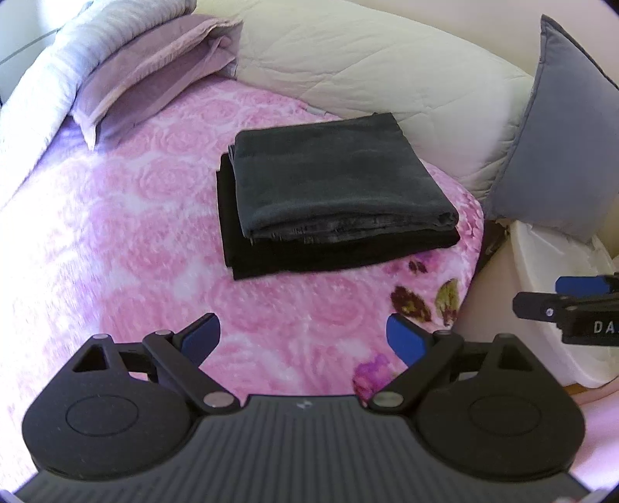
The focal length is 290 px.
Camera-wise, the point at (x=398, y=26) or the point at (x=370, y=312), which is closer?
the point at (x=370, y=312)
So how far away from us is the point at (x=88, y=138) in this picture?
44.6 centimetres
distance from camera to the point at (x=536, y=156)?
38.5 centimetres
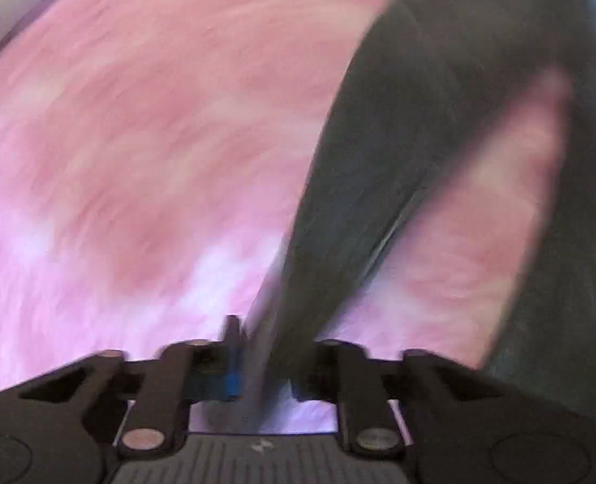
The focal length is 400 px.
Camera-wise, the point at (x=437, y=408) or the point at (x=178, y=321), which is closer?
the point at (x=437, y=408)
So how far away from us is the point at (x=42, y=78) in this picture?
32.5 centimetres
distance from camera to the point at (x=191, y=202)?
29.8 centimetres
